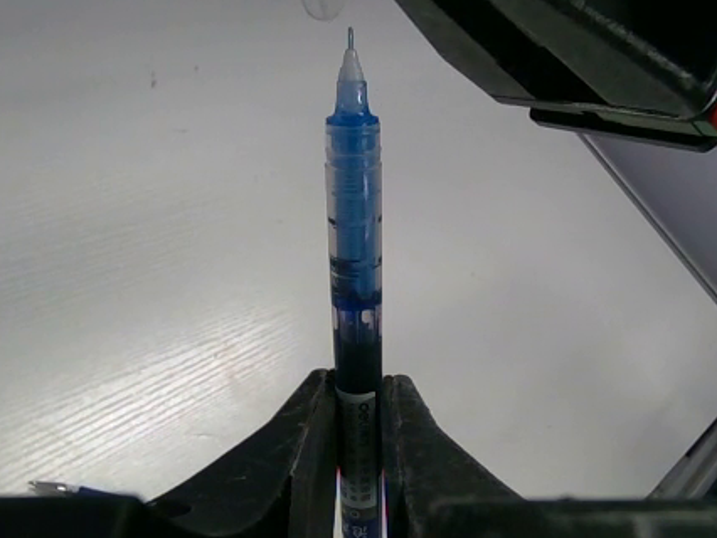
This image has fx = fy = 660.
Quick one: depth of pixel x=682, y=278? about 28.2 inches
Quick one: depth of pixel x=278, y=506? about 2.9 inches
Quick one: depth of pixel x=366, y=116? about 4.4 inches
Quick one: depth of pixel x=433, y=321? about 21.0 inches
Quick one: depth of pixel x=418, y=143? about 25.7 inches
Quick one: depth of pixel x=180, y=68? about 22.8 inches
